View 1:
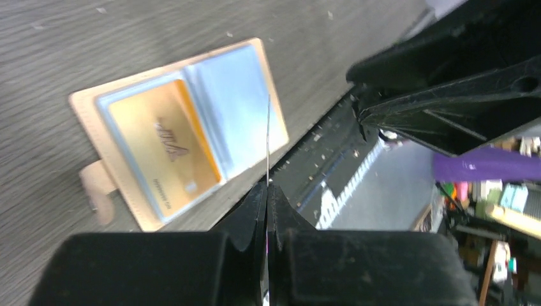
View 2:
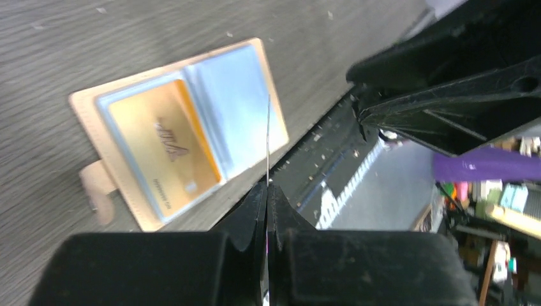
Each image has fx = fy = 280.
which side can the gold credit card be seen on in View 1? left
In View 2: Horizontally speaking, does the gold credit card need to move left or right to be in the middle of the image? right
